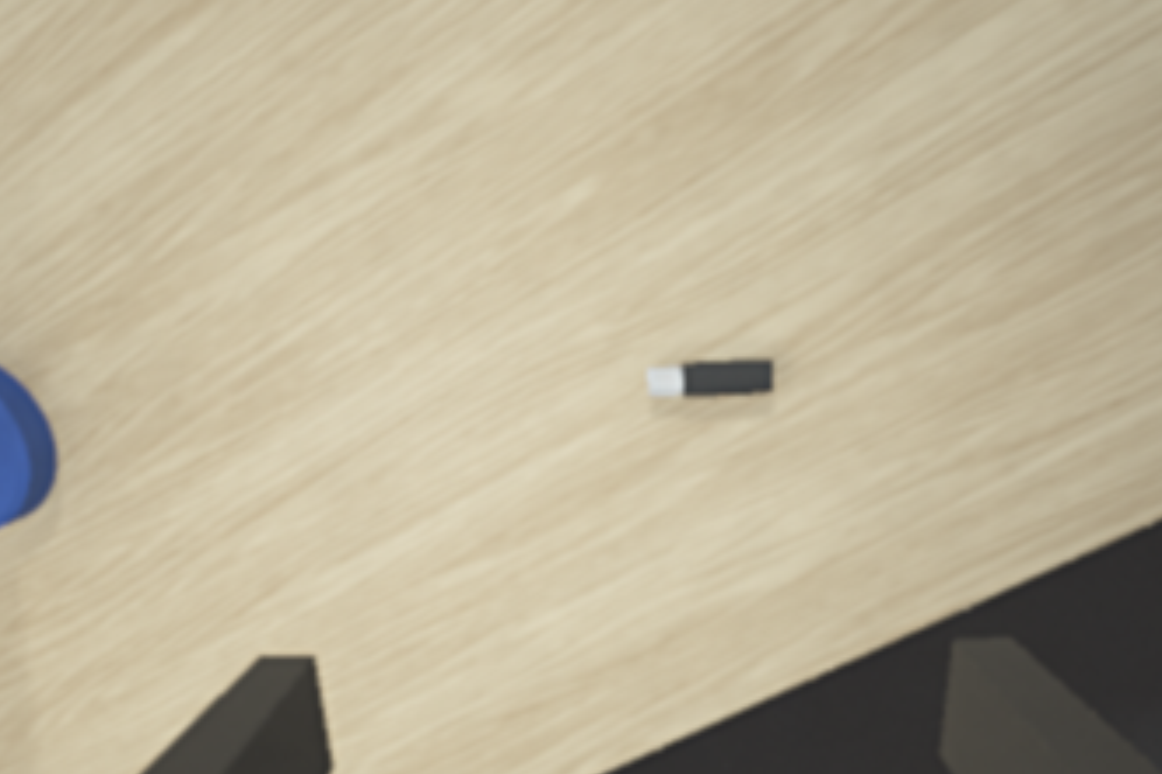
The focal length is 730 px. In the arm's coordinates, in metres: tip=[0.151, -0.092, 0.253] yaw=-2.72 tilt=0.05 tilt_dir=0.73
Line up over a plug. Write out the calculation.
Plug: at (712, 379)
Where the gripper would land: (652, 401)
Offset right in the image ~ 0.026 m
Offset up in the image ~ 0.011 m
Image right, in the arm's axes = (cos(yaw), sin(yaw)) = (cos(-2.72), sin(-2.72)) = (-0.912, -0.409)
Image up, in the arm's axes = (-sin(yaw), cos(yaw)) = (0.409, -0.912)
Move = offset right * image right + offset up * image up = 0.026 * (-0.912, -0.409) + 0.011 * (0.409, -0.912) = (-0.019, -0.021) m
Goal = tip + move = (0.151, -0.092) + (-0.019, -0.021) = (0.132, -0.113) m
Distance to move = sqrt((-0.019)**2 + (-0.021)**2) = 0.028 m
Lined up to begin with (within 0.02 m)? 0.028 >= 0.02, so no
